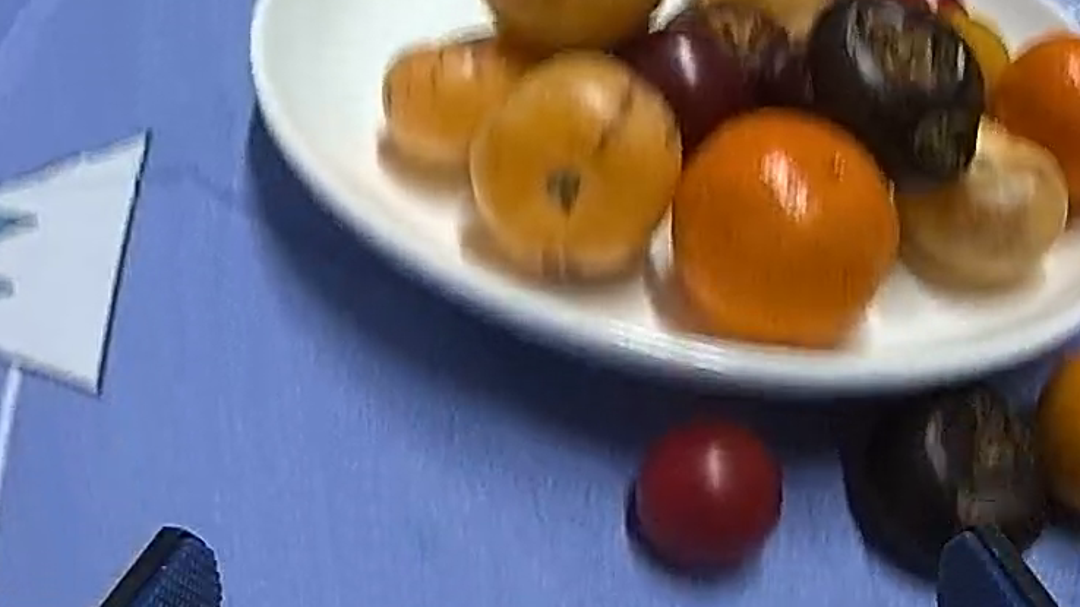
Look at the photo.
After flipping this image so top swaps with bottom, is the red tomato at [706, 496] on the left or right?
Options: right | left
Answer: right
Is it true or false that the dark fruit at [959, 474] lies on the side of the red tomato at [706, 496] opposite the left?
Options: true | false
Answer: true
